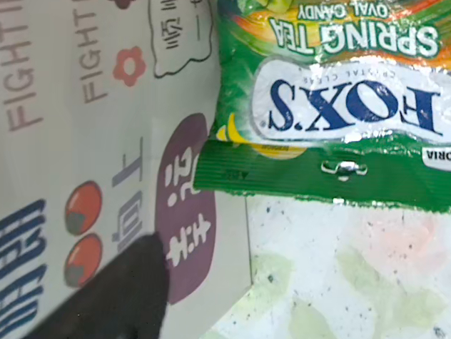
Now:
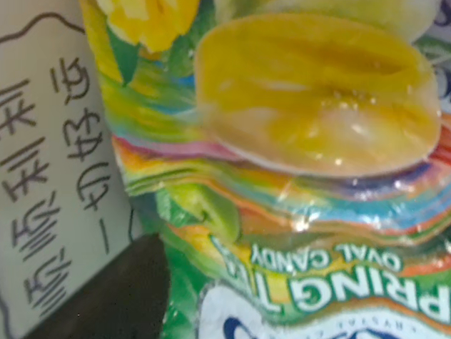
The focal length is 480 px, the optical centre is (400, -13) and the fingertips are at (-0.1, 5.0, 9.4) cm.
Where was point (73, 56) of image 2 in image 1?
out of view
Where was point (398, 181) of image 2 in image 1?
out of view
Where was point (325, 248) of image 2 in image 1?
[344, 3]
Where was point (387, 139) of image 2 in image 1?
out of view
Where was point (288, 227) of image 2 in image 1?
out of view
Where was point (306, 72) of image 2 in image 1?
out of view
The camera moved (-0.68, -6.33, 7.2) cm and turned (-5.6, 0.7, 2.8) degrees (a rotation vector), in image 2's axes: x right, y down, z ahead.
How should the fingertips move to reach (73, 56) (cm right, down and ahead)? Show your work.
In image 1: out of view, so can't triangulate
Estimated depth ~ 12.6 cm
Right of the camera = (x - centre x) * depth / focal length = (73 - 400) * 12.6 / 480 = -8.6 cm
Down from the camera = (y - centre y) * depth / focal length = (56 - (-13)) * 12.6 / 480 = 1.8 cm
From the fingertips = (right, down, depth) - fingertips = (-8.6, 1.8, 12.6) - (-0.1, 5.0, 9.4) = (-8.5, -3.2, 3.2) cm
Would closing now pinch that exact spot? no
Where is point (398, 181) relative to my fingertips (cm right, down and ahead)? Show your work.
In image 1: out of view, so can't triangulate
Estimated depth ~ 9.8 cm
Right of the camera ~ 0.0 cm
Down from the camera ~ 3.7 cm
From the fingertips = (right, down, depth) - fingertips = (0.0, 3.7, 9.8) - (-0.1, 5.0, 9.4) = (0.1, -1.3, 0.4) cm
Would closing now pinch that exact spot? maybe
